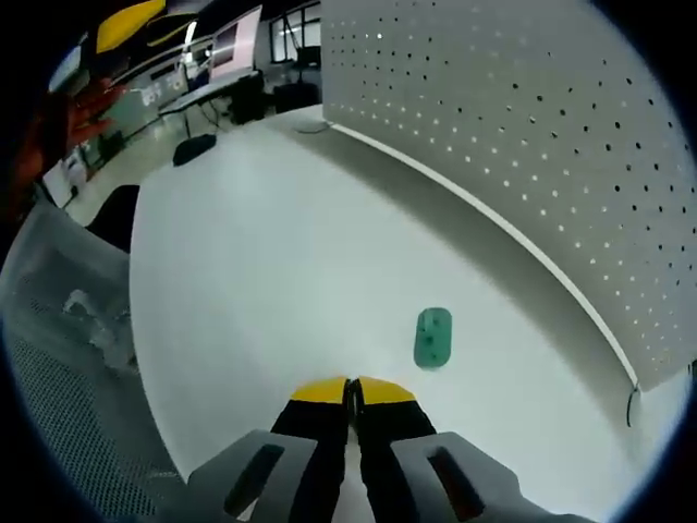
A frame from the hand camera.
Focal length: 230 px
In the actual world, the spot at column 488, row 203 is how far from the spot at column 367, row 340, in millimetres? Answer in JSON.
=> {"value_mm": 203}
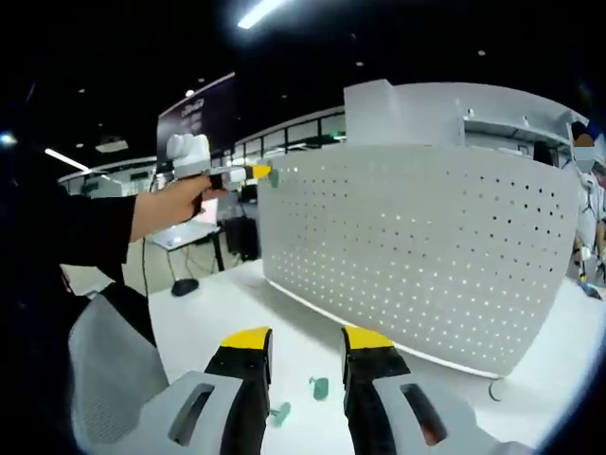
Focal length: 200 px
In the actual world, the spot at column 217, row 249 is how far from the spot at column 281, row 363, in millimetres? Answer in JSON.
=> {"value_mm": 803}
